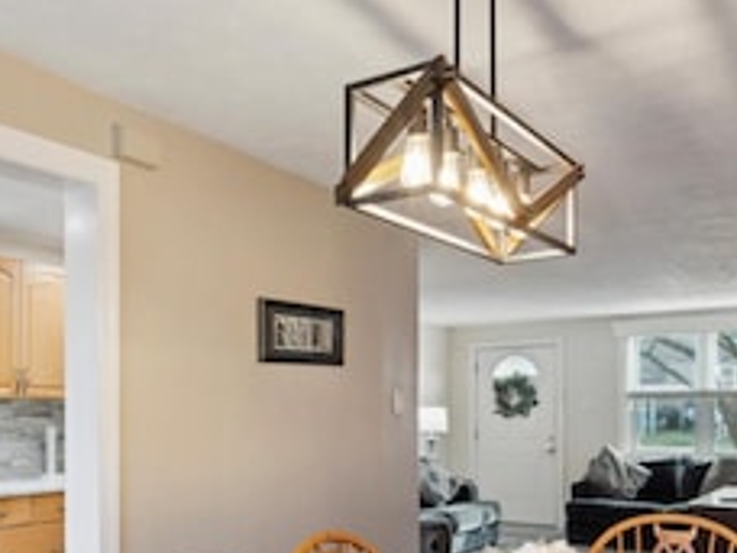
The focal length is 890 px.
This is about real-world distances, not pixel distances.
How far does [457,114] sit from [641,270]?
5102mm

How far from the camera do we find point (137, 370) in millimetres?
2712

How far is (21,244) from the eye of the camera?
4.80m

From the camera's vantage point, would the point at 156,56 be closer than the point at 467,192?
No

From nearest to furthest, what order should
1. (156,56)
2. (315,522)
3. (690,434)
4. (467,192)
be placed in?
(467,192) → (156,56) → (315,522) → (690,434)

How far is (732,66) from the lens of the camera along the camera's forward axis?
2.82 meters

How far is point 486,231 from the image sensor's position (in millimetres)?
1997

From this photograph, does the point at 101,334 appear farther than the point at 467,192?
Yes

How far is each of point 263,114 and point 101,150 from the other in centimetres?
55

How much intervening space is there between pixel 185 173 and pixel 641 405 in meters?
7.48

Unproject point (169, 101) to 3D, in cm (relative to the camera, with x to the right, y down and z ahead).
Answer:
(-63, -52, 281)

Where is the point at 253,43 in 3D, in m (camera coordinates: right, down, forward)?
(-0.32, -0.59, 2.43)

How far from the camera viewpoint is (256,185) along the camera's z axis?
3430 millimetres

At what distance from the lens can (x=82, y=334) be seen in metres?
2.60

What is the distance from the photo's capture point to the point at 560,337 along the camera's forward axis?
9.92 meters

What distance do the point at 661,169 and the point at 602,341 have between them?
6079 millimetres

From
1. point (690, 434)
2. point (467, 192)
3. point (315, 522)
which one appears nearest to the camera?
point (467, 192)

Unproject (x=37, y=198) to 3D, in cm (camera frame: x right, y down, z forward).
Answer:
(-153, -35, 399)

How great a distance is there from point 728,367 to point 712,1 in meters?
7.58

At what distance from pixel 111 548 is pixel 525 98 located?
1.86 metres

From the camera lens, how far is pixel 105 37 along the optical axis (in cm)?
233

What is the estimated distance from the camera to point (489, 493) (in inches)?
389
